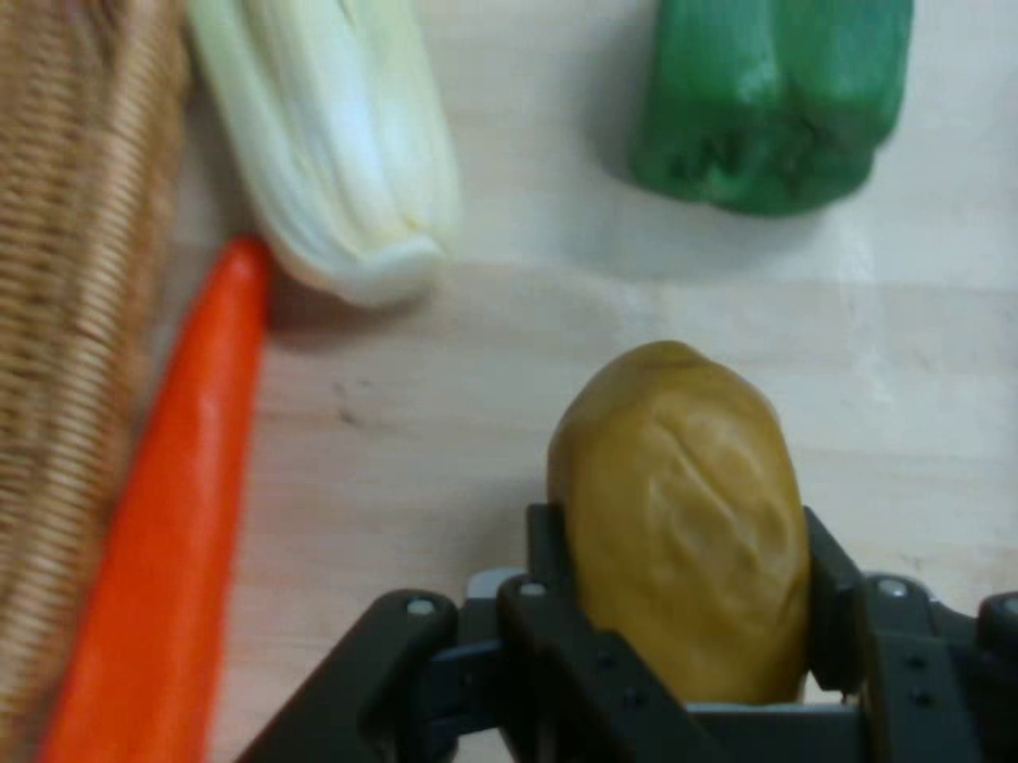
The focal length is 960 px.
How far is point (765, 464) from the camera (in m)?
0.16
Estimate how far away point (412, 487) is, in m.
0.27
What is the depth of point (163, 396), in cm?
24.9
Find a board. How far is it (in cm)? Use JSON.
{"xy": [477, 412], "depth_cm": 26.9}
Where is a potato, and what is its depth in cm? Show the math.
Position in the image: (683, 511)
Edge pixels: (572, 565), (801, 499)
Apparent size = √((801 - 572)² + (565 - 499)²) = 238 px
Physical size ≈ 3.9 cm
Depth = focal length · physical size / apparent size = 960 · 3.9 / 238 = 15.7 cm
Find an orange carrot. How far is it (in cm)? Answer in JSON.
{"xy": [158, 539], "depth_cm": 23.7}
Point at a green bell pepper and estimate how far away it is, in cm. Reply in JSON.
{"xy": [772, 96], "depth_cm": 23.0}
